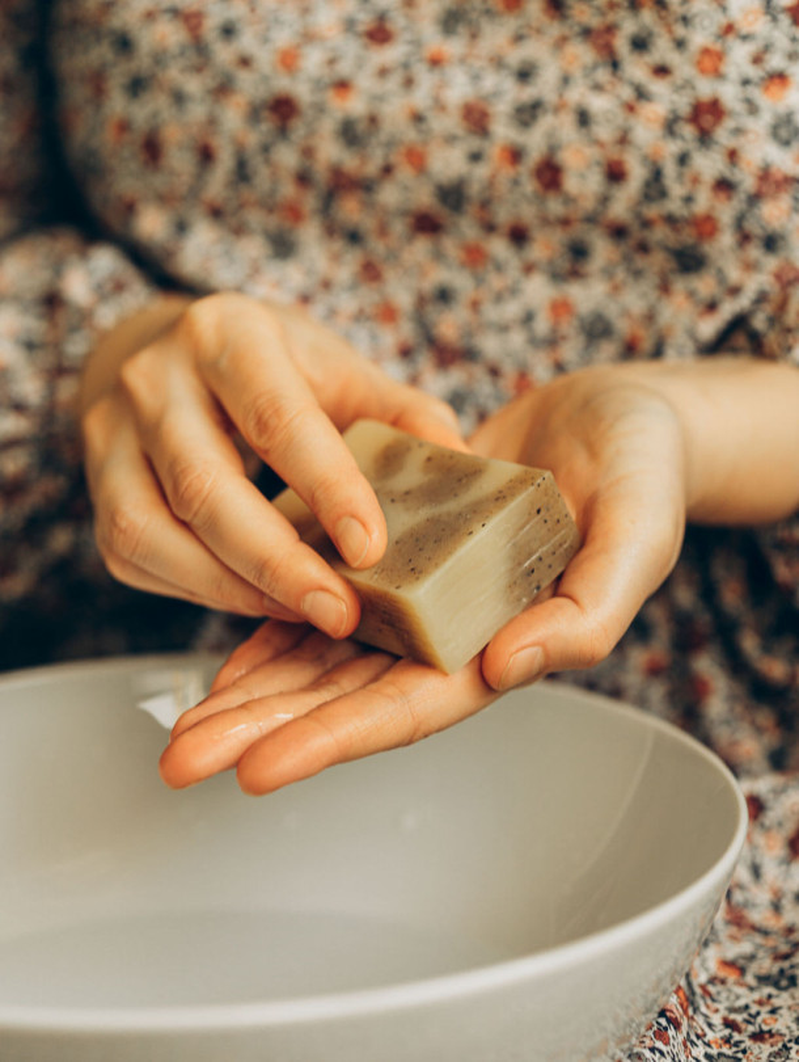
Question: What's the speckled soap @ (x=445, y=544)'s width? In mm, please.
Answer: Approx. 51 mm.

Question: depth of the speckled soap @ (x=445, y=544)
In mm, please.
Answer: Approx. 343 mm.

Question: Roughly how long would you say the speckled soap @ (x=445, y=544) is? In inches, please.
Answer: Approx. 2.8 in.

